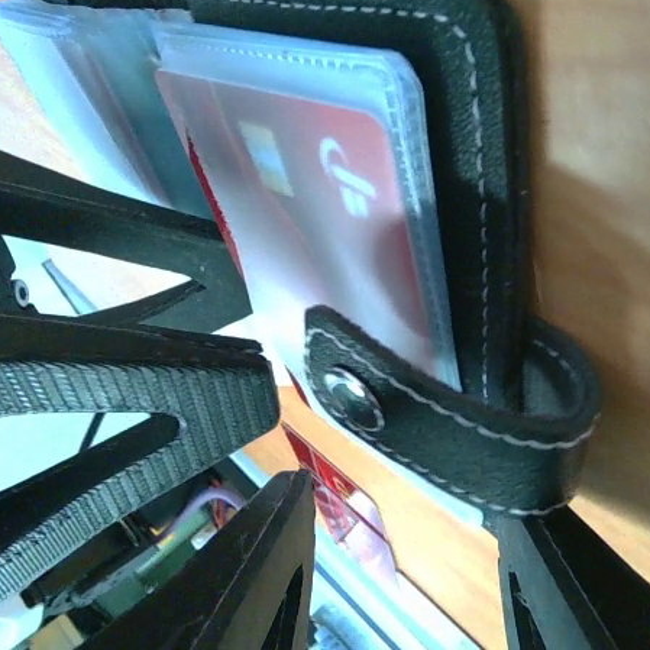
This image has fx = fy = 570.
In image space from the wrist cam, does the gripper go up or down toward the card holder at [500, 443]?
In the picture, up.
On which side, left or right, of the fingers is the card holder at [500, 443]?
Confirmed: right.
